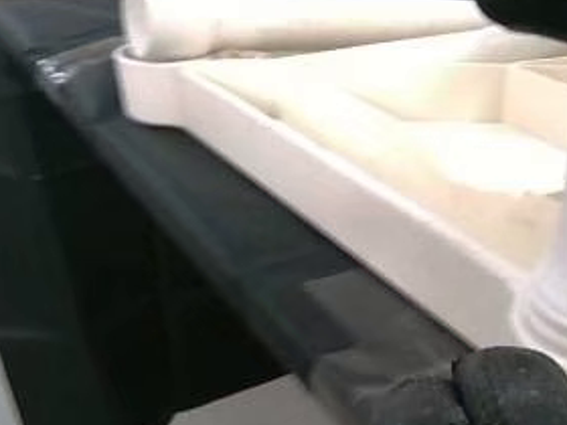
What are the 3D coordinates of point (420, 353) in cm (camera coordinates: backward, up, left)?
(-26.9, -4.7, -4.5)

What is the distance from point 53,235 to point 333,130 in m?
0.502

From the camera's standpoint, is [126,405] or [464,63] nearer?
[464,63]

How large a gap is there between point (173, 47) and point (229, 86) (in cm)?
4.2

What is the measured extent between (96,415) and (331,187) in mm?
693

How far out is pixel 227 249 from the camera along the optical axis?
0.348 m

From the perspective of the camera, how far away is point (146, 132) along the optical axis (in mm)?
472

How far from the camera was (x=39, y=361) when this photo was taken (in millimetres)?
913

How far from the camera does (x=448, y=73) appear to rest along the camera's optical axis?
459 mm

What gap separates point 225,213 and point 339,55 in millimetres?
125

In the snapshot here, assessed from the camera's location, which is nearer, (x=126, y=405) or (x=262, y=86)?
(x=262, y=86)

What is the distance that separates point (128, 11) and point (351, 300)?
234mm

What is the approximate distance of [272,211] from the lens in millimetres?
375

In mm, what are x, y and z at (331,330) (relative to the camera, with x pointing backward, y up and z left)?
(-288, -42, -17)

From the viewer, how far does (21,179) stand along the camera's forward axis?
0.805 m

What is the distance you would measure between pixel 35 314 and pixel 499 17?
2.567 ft

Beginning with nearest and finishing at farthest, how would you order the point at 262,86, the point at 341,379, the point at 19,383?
1. the point at 341,379
2. the point at 262,86
3. the point at 19,383

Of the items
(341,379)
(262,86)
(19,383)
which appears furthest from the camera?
(19,383)

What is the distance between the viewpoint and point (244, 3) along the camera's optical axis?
46.1 centimetres

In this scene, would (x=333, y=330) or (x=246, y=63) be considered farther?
(x=246, y=63)

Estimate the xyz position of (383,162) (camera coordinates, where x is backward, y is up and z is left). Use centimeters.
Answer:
(-34.8, 2.0, -4.2)

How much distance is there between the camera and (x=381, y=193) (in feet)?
0.978

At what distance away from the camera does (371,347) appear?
27.7 centimetres
